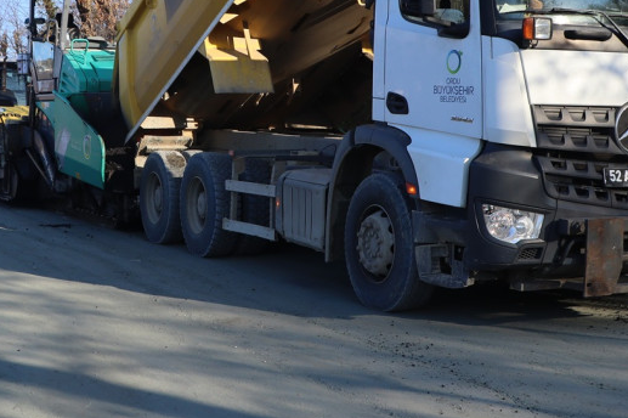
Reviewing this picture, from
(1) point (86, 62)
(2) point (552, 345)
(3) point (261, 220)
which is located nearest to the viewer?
(2) point (552, 345)

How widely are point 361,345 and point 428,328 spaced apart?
2.25 ft

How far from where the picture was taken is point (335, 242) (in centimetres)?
807

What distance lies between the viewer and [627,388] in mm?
5754

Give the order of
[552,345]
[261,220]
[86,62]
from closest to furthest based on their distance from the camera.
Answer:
[552,345], [261,220], [86,62]

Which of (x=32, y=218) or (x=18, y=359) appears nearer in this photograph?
(x=18, y=359)

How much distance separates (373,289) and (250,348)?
1.39 metres

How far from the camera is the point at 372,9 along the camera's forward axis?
27.3 feet

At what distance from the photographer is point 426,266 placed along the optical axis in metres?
7.01

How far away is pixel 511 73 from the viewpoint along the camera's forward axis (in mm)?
6427

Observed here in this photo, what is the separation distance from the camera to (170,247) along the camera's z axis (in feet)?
36.3

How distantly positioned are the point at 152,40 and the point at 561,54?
17.3 feet

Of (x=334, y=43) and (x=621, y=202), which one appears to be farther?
(x=334, y=43)

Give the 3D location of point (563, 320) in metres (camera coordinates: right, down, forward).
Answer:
(1.78, 0.78, 7.50)

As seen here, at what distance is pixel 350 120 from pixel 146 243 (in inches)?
109

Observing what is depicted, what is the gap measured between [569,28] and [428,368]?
2.32 m

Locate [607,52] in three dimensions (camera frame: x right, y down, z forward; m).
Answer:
(1.89, -1.01, 6.57)

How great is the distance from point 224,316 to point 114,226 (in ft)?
18.5

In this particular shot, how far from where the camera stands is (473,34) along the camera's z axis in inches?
260

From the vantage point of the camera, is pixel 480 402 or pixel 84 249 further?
pixel 84 249

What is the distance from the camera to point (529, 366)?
620 cm

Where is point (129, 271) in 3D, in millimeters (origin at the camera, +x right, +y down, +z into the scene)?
(-1723, 577, 9455)

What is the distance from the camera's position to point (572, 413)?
17.4 feet
